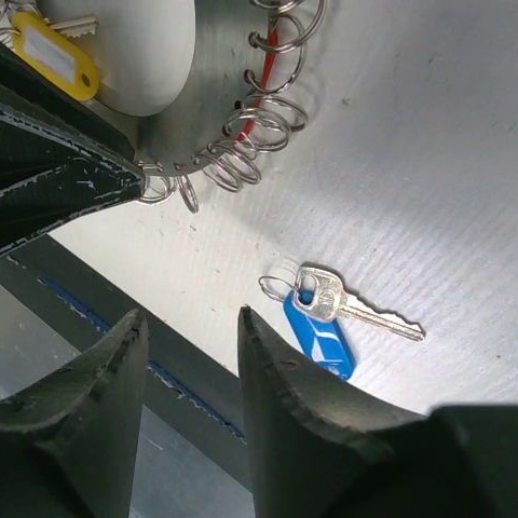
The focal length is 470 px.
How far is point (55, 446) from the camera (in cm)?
5.0
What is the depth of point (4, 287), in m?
0.427
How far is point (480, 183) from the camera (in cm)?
13.4
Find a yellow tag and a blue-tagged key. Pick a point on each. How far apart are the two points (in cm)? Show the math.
Yellow tag: at (44, 48), depth ≈ 20.0 cm
Blue-tagged key: at (321, 337), depth ≈ 20.5 cm
Difference across the image ≈ 17.4 cm
Depth difference = 20.5 - 20.0 = 0.5 cm
Straight-line distance = sqrt(difference across the image^2 + depth difference^2) = sqrt(17.4^2 + 0.5^2) = 17.4 cm
